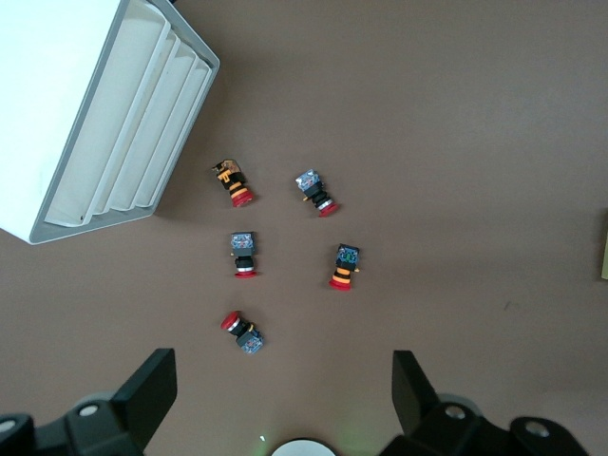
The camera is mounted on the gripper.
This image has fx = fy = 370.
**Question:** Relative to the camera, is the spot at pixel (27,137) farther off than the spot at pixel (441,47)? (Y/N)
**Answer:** N.

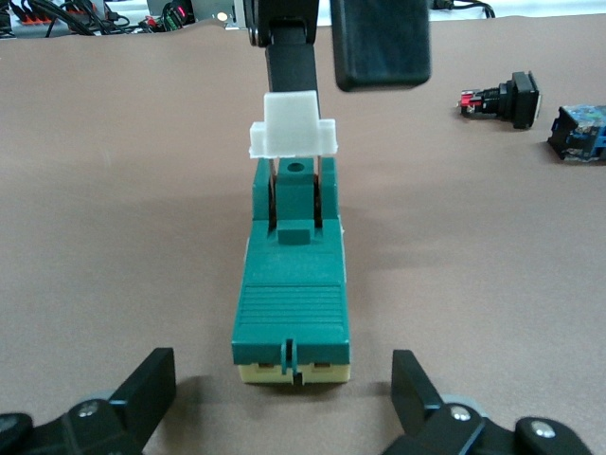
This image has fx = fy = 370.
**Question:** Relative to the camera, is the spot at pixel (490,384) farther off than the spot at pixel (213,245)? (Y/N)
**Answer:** N.

